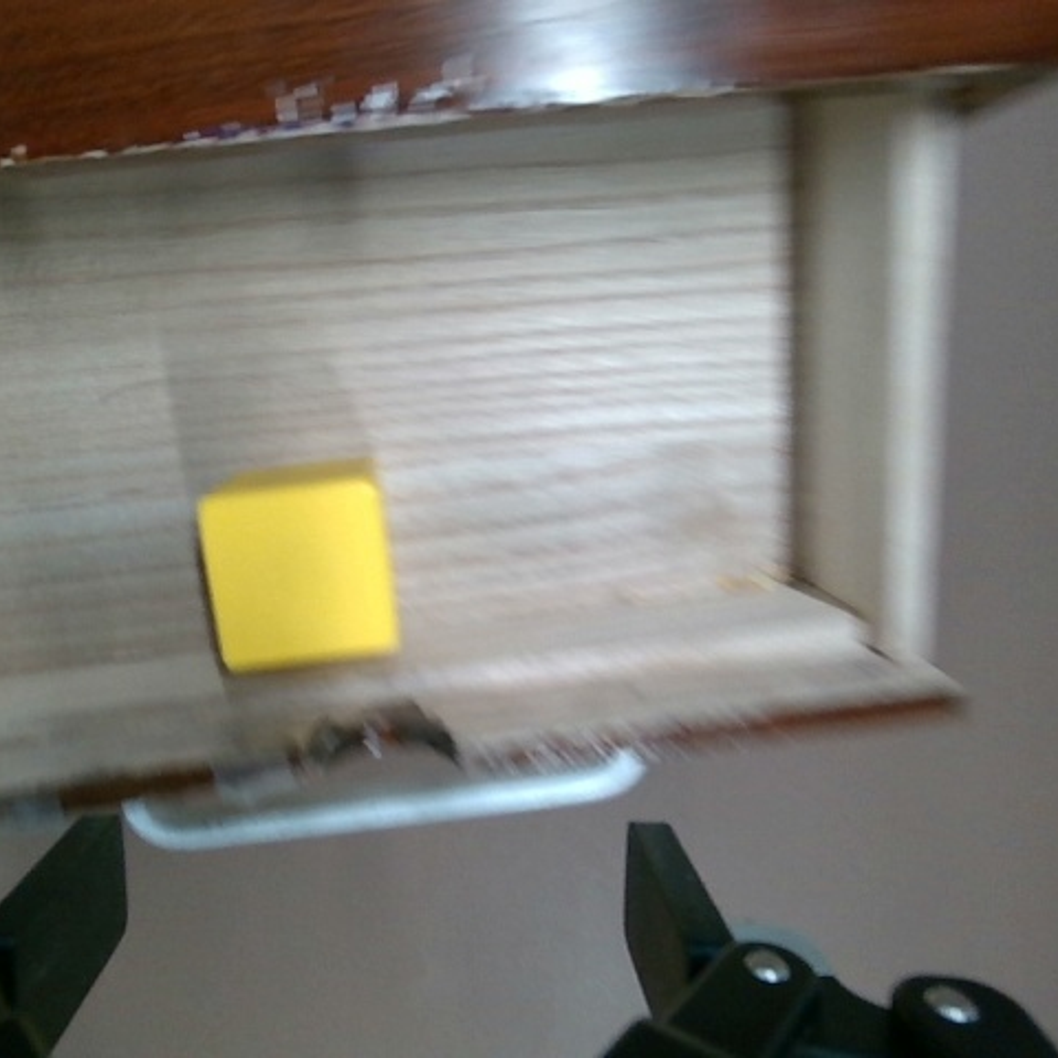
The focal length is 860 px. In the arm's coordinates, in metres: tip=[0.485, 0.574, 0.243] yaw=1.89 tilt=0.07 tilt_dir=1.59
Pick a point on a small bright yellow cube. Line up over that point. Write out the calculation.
Small bright yellow cube: at (294, 545)
Spot straight below the gripper: (380, 701)
Error right in the picture ≈ -0.023 m
Error up in the picture ≈ 0.046 m
Picture right, in the arm's axes = (cos(yaw), sin(yaw)) = (cos(1.89), sin(1.89)) = (-0.314, 0.949)
Picture up, in the arm's axes = (-sin(yaw), cos(yaw)) = (-0.949, -0.314)
Move = error right × picture right + error up × picture up = -0.023 × (-0.314, 0.949) + 0.046 × (-0.949, -0.314) = (-0.036, -0.036) m
Target = tip + move = (0.485, 0.574) + (-0.036, -0.036) = (0.449, 0.538) m
Distance to move = √((-0.036)² + (-0.036)²) = 0.051 m
Lined up already (within 0.02 m)? 0.051 ≥ 0.02, so no
